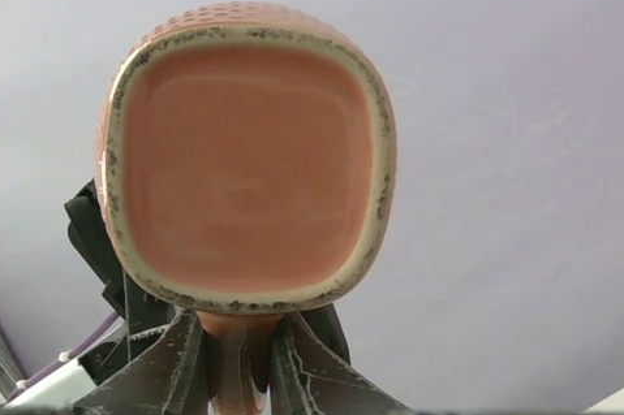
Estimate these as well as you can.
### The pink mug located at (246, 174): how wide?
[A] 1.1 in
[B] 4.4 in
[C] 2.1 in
C

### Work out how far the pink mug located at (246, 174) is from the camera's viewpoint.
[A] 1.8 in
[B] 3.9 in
B

